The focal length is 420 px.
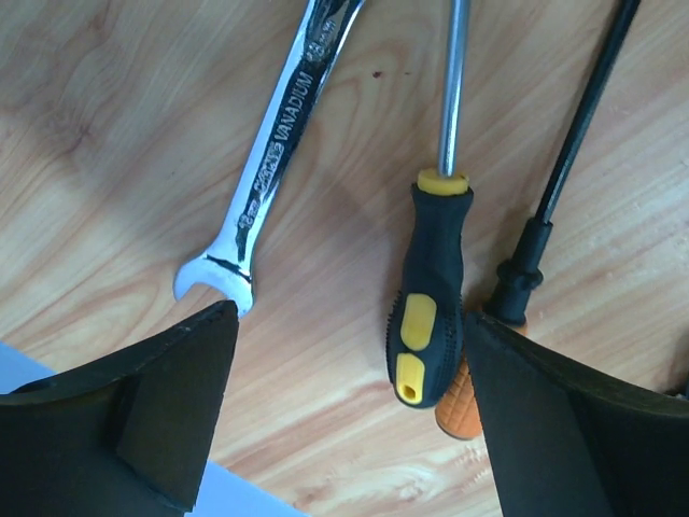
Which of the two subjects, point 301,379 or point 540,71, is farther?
point 301,379

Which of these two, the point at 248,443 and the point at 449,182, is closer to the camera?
the point at 449,182

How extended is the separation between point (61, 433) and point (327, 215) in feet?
0.368

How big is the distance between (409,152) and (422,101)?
17 millimetres

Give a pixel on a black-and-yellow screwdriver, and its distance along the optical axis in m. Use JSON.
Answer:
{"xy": [431, 312], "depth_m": 0.154}

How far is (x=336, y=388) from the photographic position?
21.0cm

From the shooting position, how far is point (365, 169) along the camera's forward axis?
150 millimetres

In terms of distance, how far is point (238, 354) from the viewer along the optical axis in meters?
0.197

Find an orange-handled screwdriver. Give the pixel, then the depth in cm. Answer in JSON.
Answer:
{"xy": [458, 407], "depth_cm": 18.3}

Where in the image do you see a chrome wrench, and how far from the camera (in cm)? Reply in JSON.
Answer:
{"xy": [275, 162], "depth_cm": 14.4}

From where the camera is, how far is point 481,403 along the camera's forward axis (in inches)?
5.03

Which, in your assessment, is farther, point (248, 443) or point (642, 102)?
point (248, 443)

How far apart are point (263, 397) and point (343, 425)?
47 millimetres

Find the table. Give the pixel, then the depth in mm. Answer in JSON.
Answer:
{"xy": [350, 421], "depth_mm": 224}

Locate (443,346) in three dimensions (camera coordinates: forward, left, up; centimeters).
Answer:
(15.9, -3.5, -3.2)

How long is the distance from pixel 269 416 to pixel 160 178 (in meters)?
0.134

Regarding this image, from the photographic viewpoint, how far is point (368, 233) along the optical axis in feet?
0.537

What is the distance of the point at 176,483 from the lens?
0.333ft

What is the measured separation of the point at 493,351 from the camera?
0.387 feet

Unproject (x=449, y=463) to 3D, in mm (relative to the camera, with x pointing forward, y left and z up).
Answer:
(247, -58, -119)

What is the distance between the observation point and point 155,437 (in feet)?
0.298
